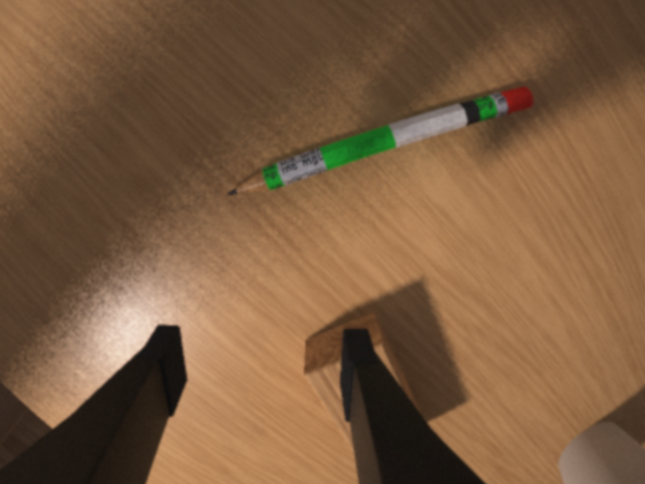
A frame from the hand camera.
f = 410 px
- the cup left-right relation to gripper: right
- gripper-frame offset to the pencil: right by 4.8 centimeters, up by 5.5 centimeters and forward by 7.7 centimeters
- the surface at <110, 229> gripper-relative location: left by 8.6 centimeters, up by 1.4 centimeters and forward by 9.2 centimeters
